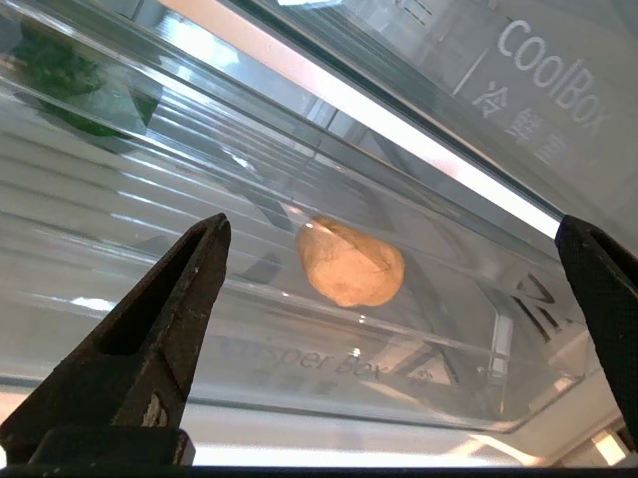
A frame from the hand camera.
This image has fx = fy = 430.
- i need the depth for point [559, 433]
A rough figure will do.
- In this image, the depth of point [559, 433] is roughly 304 millimetres.
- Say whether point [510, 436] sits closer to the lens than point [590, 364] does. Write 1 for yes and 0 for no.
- 0
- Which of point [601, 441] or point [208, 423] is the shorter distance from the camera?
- Between point [601, 441] and point [208, 423], the one that comes first in depth is point [208, 423].
